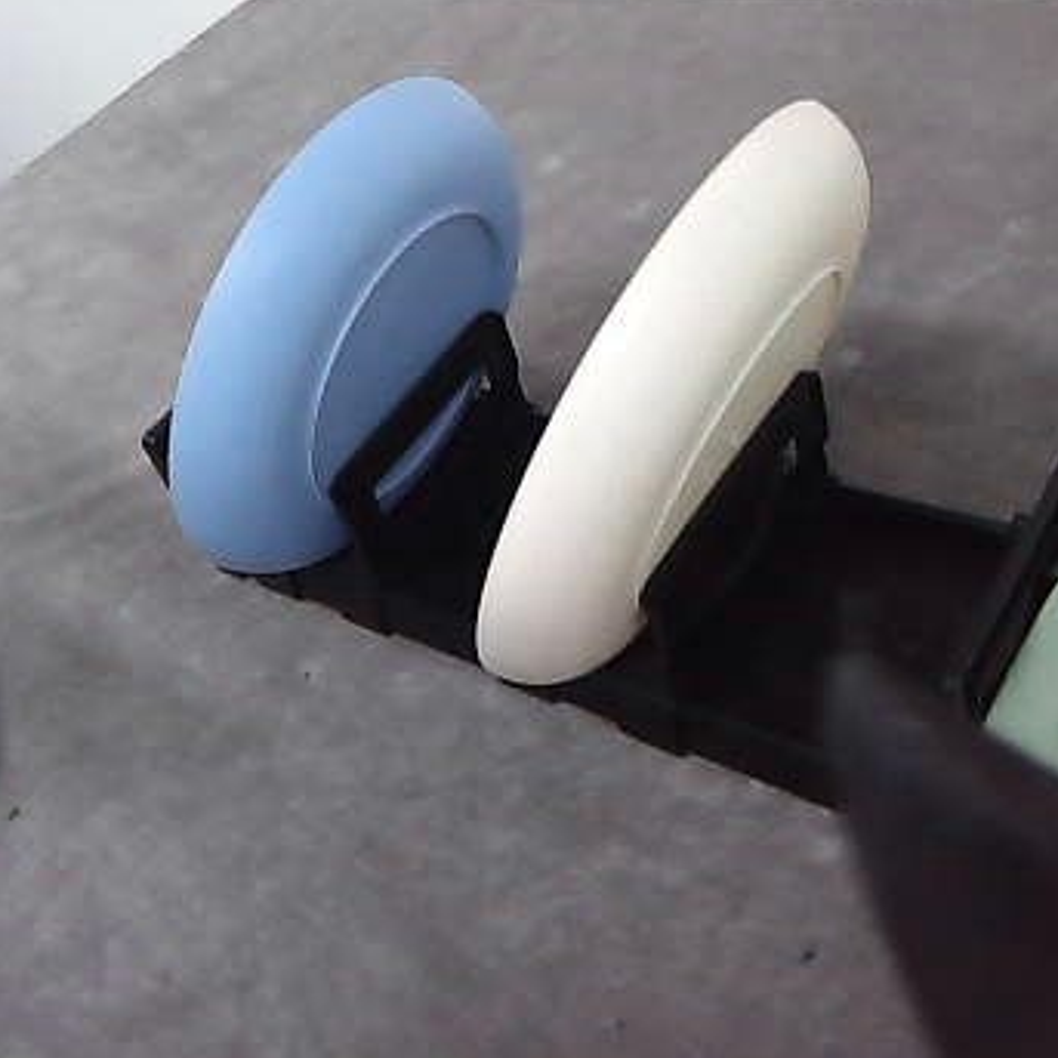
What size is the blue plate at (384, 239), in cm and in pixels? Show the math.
True size ≈ 18.3 cm
Opposite edges: (190, 537), (482, 108)
Apparent size = √((482 - 190)² + (537 - 108)²) = 519 px
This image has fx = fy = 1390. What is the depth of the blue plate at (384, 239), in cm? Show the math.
Distance from the camera = focal length × true size / apparent size = 1390 × 18.3 / 519 = 49.0 cm
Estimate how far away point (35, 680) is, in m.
0.587
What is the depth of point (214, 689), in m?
0.548
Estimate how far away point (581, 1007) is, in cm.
40.2
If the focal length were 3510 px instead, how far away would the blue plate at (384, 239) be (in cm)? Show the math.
Distance from the camera = focal length × true size / apparent size = 3510 × 18.3 / 519 = 123.8 cm
